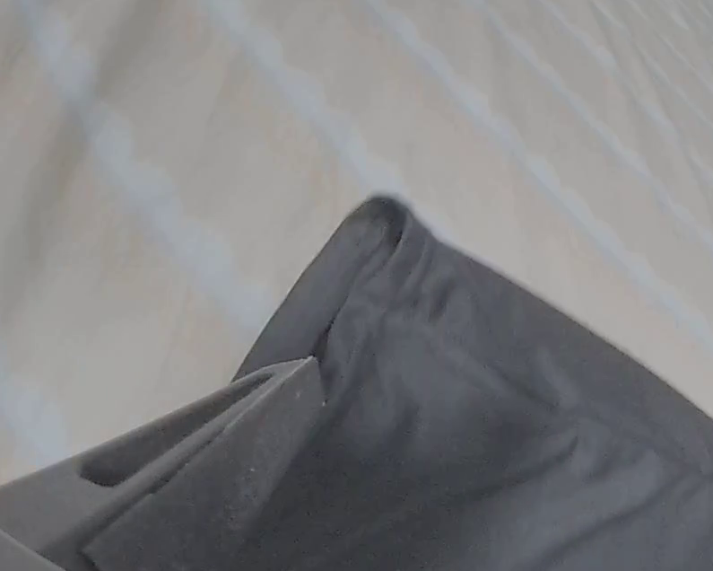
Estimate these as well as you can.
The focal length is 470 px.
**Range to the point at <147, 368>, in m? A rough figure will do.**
0.16 metres

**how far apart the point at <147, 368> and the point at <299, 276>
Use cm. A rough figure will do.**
6 centimetres

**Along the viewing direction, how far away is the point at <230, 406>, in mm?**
92 millimetres

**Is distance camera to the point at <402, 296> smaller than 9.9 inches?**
yes

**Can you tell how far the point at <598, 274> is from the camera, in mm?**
231 millimetres

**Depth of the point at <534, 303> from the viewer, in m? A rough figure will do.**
0.20 metres

